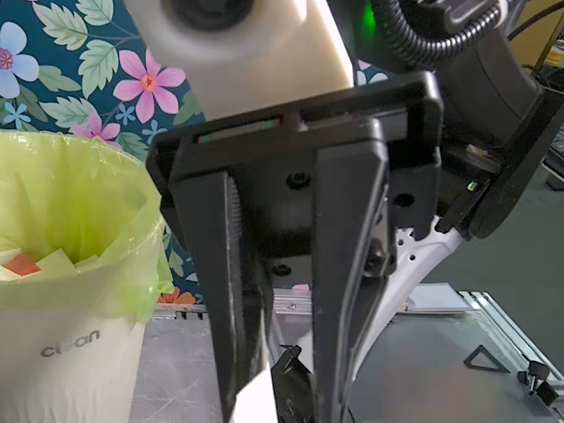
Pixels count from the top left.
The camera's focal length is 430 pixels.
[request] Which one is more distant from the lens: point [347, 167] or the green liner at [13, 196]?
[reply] The green liner at [13, 196]
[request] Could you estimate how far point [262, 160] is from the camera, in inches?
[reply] 6 inches
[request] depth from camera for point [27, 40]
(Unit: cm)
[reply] 54 centimeters
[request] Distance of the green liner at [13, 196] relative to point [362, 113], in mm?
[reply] 461 millimeters
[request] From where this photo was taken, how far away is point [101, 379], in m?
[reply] 0.37 meters
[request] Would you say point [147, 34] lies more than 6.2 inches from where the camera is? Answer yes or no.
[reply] No
